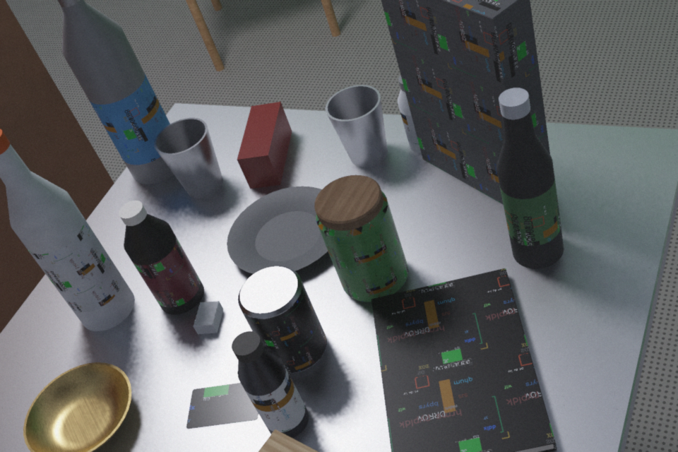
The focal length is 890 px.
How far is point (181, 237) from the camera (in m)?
1.247
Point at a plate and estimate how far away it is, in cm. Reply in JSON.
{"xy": [277, 232], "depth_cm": 119.7}
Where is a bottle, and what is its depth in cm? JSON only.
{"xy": [160, 260], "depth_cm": 107.7}
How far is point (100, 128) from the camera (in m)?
2.738
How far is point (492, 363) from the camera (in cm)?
94.9
